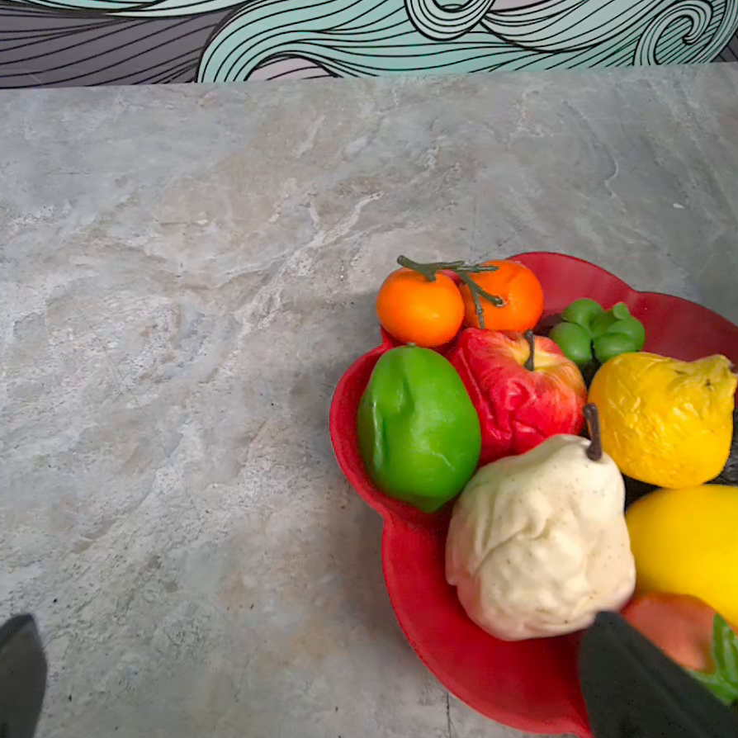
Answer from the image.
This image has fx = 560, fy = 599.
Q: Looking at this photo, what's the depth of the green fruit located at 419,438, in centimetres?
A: 22.7 centimetres
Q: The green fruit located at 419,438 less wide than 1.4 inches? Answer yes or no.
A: no
